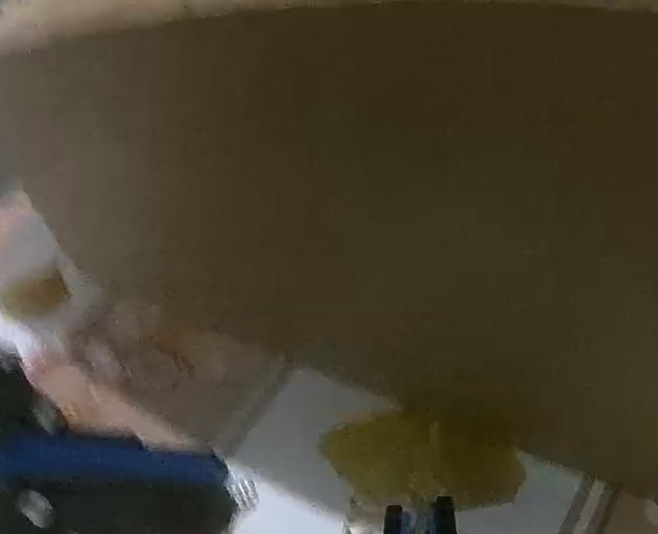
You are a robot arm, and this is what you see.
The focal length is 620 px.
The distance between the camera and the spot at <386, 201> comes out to 10 centimeters.
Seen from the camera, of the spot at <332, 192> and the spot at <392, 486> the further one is the spot at <392, 486>.
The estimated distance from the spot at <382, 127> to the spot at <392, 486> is 9 centimeters.
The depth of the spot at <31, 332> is 24 centimeters.
